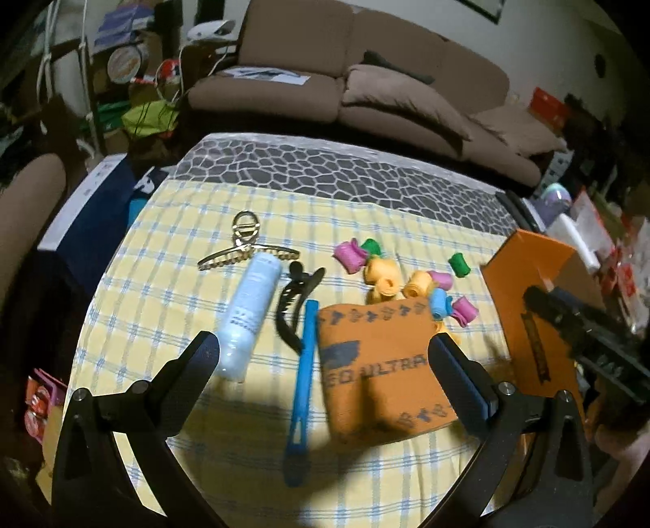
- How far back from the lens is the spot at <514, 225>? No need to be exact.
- The spot at <514, 225> sits about 0.46 metres away.
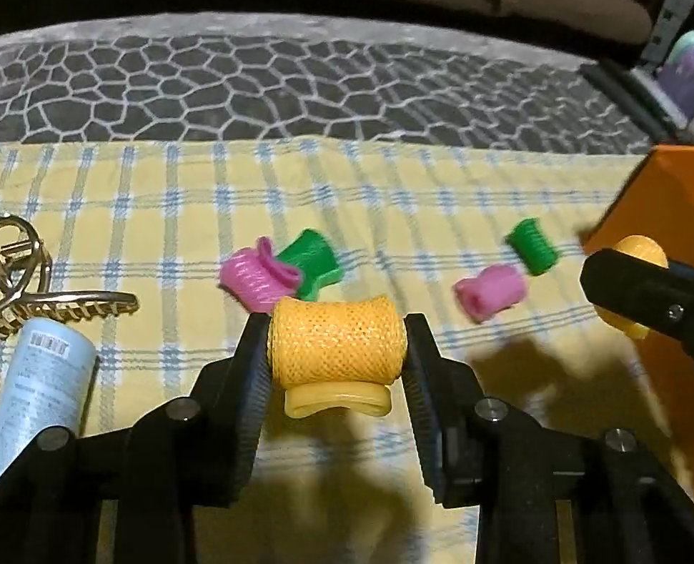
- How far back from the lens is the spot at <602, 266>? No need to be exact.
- The spot at <602, 266> sits about 0.13 metres away.
